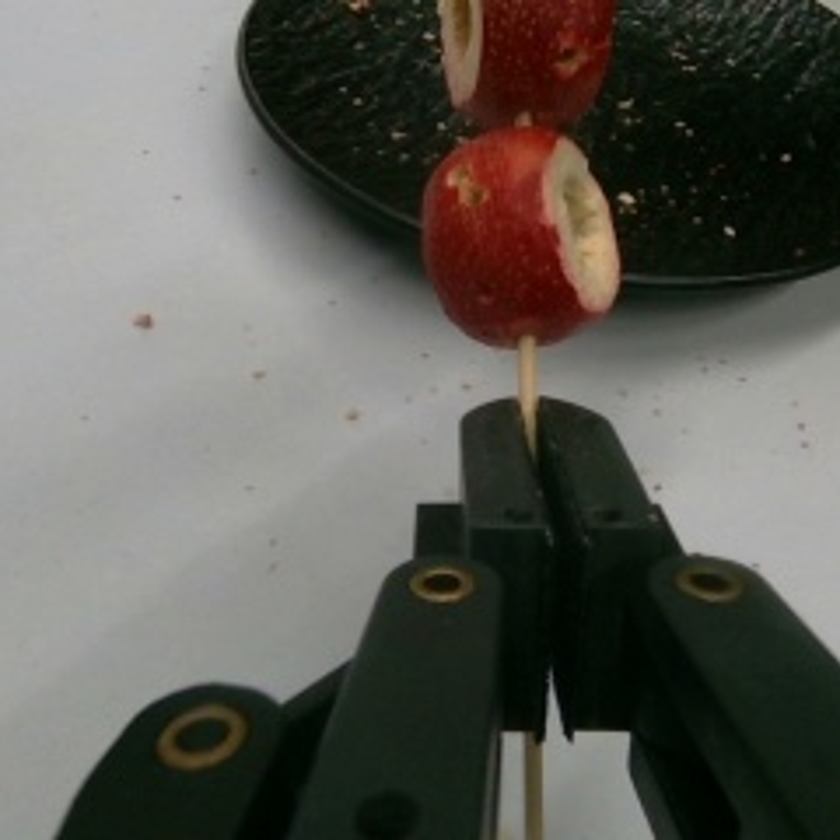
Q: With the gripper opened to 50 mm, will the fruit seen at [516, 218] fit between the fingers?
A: yes
